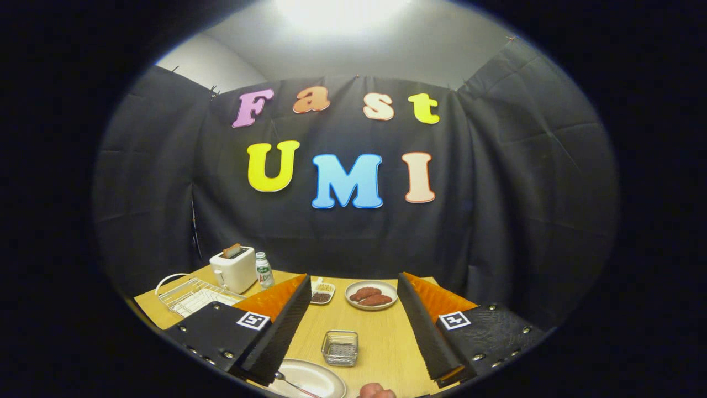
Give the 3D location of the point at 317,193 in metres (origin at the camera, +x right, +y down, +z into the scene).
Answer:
(-0.194, -0.072, 0.855)

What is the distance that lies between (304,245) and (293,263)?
137 millimetres

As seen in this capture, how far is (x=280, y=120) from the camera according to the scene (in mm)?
823

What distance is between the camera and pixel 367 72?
0.84 metres

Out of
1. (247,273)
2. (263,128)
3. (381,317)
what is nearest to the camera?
(381,317)

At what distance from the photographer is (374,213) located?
87.2 cm

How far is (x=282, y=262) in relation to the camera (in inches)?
33.89

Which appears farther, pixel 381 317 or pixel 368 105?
pixel 368 105

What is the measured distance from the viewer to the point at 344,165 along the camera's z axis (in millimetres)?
856

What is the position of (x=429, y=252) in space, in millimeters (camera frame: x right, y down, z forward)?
(380, 281, 882)

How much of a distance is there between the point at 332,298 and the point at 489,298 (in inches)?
30.93

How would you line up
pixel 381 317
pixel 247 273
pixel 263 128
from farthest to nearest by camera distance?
1. pixel 263 128
2. pixel 247 273
3. pixel 381 317

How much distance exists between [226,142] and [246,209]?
1.609 feet

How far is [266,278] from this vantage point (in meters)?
0.55

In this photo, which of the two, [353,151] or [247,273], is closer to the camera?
[247,273]

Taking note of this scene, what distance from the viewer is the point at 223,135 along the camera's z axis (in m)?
0.79

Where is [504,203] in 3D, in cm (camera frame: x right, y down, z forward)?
(68.2, -1.3, 64.6)

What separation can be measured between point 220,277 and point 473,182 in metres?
1.24

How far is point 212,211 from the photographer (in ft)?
2.67

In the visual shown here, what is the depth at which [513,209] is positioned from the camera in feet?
1.93

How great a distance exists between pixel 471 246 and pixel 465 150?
59.8cm

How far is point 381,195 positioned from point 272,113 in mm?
814
